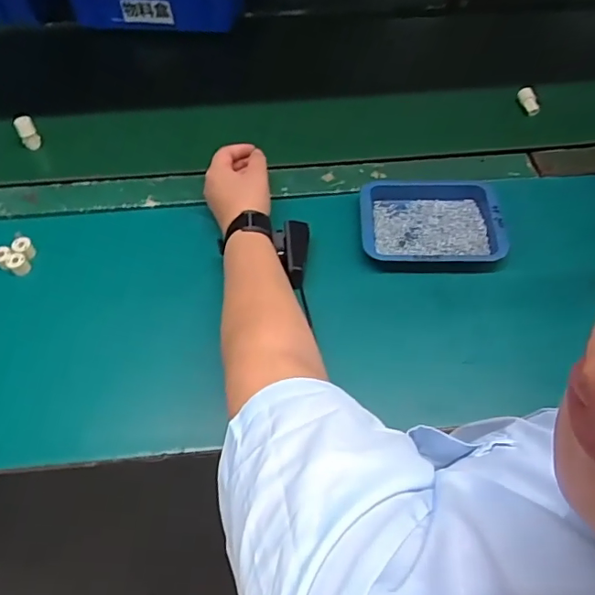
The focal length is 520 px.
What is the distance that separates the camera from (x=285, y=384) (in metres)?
0.339

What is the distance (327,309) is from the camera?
1.806 feet

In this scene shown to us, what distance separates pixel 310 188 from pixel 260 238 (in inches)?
5.78

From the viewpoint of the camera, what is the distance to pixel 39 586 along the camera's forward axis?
1.083m

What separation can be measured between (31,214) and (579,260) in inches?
25.18

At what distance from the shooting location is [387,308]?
0.557 meters

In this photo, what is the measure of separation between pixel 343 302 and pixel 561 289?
23.3 cm

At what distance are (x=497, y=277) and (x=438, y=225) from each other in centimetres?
9.1

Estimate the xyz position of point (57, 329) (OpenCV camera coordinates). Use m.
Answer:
(-0.345, 0.047, 0.743)

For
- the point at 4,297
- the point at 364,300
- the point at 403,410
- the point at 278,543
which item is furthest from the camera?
the point at 4,297

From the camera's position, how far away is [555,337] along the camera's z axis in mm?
523

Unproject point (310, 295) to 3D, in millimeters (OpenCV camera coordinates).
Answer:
(14, -2, 557)

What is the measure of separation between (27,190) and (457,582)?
2.200ft

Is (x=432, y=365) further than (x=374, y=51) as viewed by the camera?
No

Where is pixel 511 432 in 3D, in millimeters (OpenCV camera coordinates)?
(126, 79, 304)

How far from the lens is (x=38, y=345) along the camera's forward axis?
74.6cm

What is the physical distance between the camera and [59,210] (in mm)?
632

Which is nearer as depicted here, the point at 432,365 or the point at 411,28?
the point at 432,365

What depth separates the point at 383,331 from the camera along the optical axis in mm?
539

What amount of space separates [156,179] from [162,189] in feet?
0.073

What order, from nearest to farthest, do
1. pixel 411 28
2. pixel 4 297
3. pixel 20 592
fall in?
1. pixel 4 297
2. pixel 411 28
3. pixel 20 592

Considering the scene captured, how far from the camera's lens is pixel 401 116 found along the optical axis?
77.0cm

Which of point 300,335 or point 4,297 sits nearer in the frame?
point 300,335
